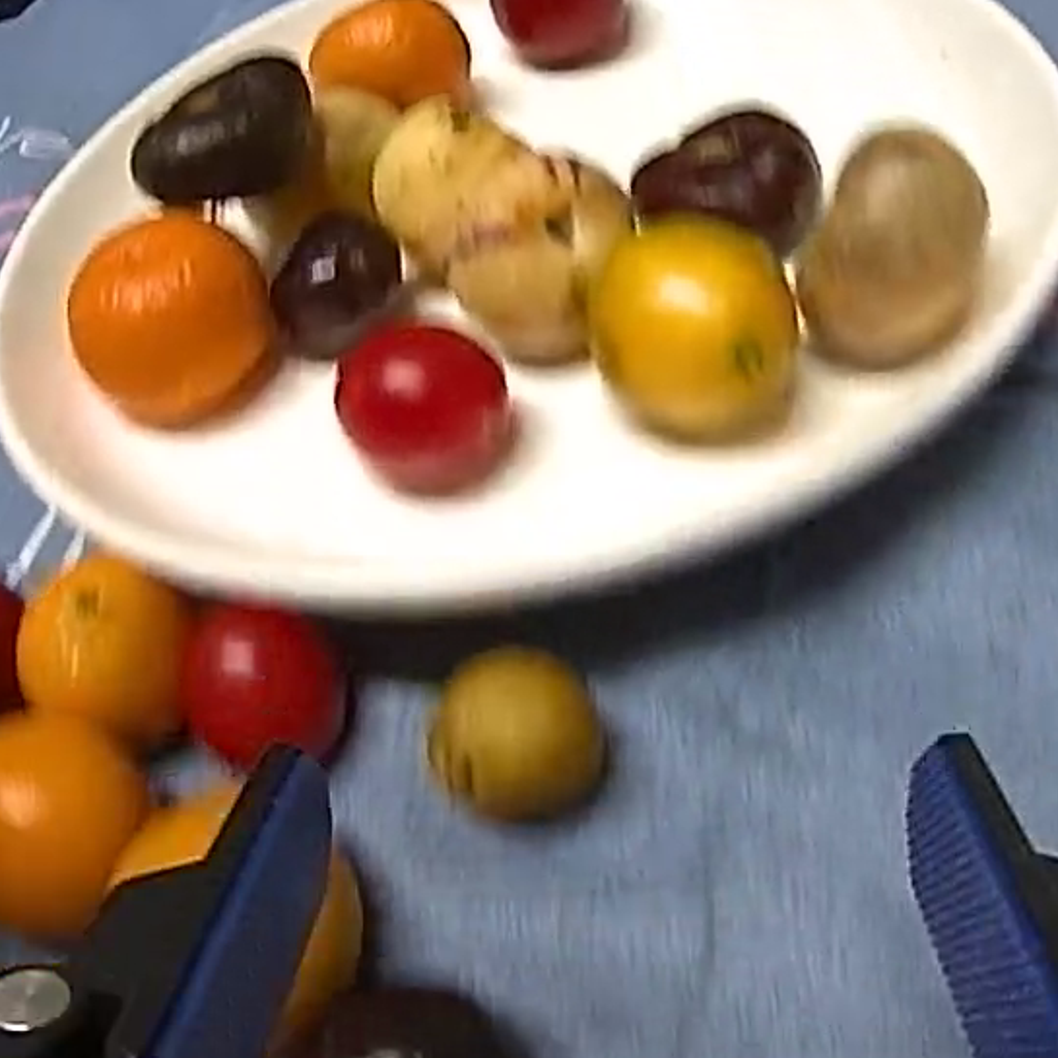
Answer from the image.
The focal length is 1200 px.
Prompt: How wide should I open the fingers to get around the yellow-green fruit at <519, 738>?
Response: 2.7 cm or so.

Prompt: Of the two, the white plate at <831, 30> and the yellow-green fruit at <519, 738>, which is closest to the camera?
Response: The nearer one is the yellow-green fruit.

